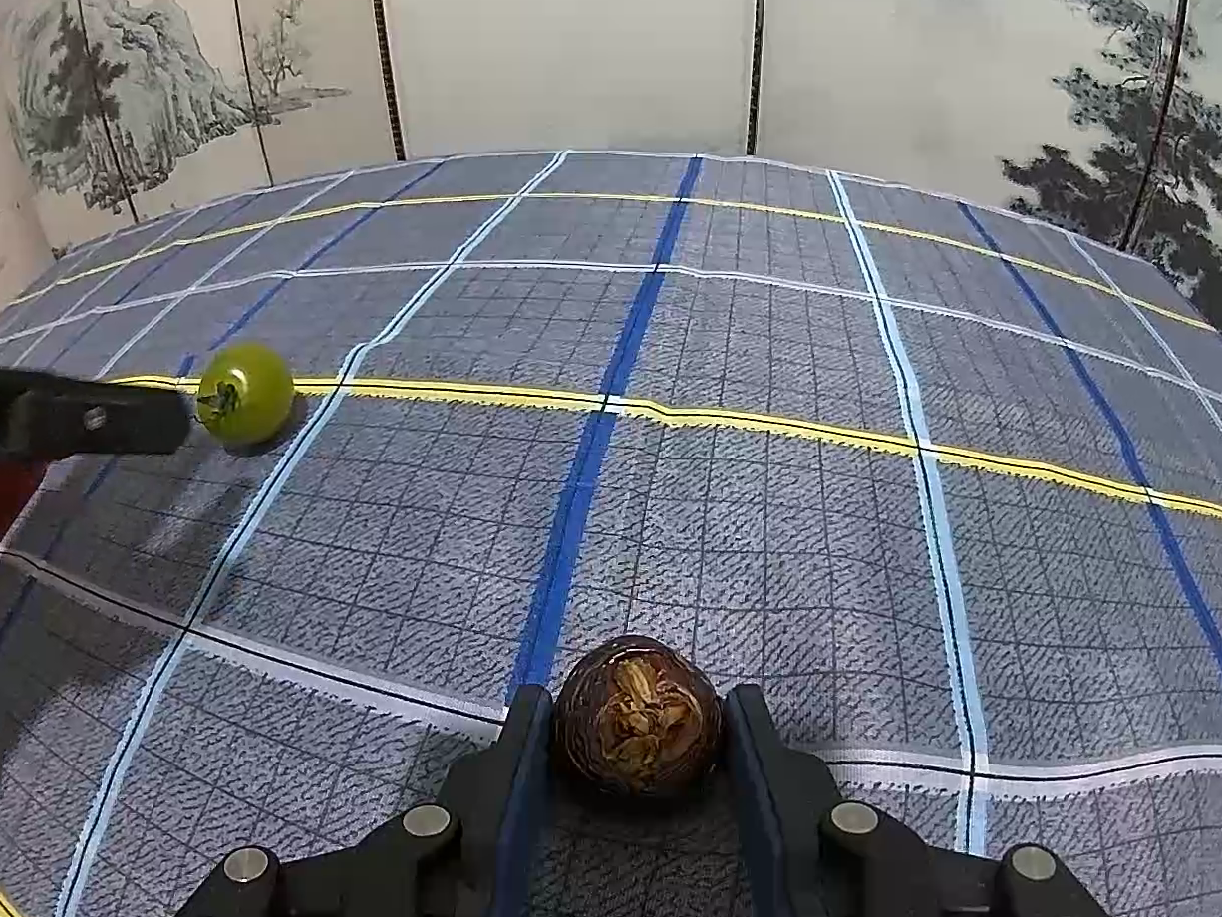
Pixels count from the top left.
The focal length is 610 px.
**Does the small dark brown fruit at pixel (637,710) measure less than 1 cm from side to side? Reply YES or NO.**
NO.

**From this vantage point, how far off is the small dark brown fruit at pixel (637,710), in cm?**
The camera is 10.7 cm from the small dark brown fruit at pixel (637,710).

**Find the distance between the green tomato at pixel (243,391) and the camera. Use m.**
Maybe 0.168 m.

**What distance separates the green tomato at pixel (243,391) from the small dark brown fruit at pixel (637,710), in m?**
Around 0.165 m.

